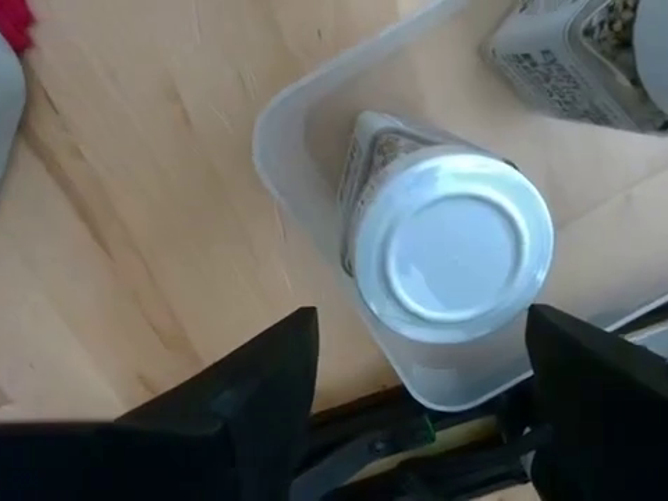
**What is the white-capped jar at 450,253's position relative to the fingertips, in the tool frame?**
right by 0.5 centimeters, up by 2.1 centimeters and back by 0.5 centimeters

